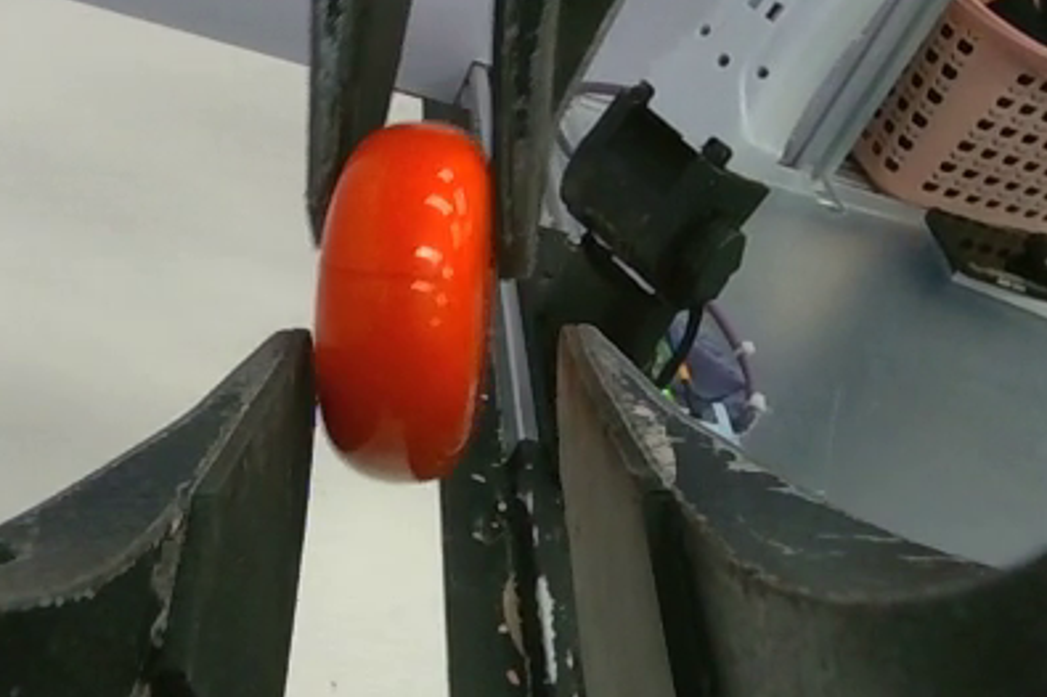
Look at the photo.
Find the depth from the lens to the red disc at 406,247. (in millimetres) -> about 123 mm
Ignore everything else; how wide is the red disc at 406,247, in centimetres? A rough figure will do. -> about 2 cm
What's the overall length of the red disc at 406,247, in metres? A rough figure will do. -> about 0.04 m
